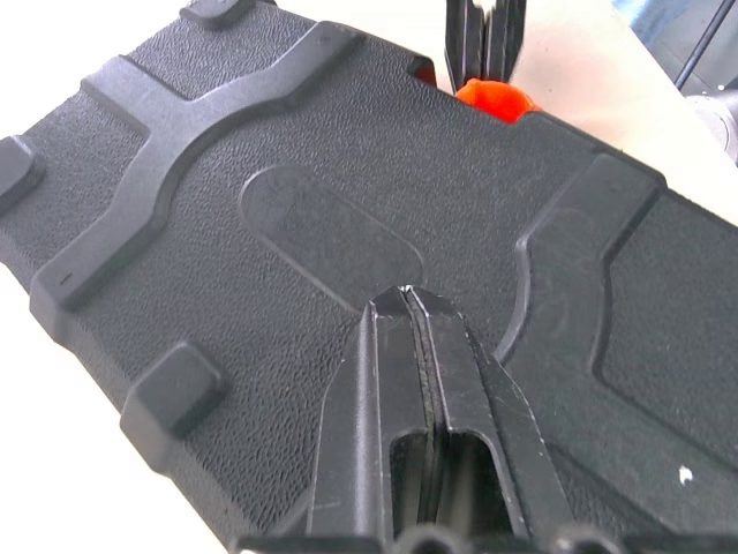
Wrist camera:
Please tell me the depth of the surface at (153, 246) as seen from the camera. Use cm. 12.9 centimeters
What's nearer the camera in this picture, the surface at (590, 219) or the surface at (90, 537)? The surface at (590, 219)
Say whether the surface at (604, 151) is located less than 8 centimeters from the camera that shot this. Nope
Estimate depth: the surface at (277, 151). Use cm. 13.9 centimeters
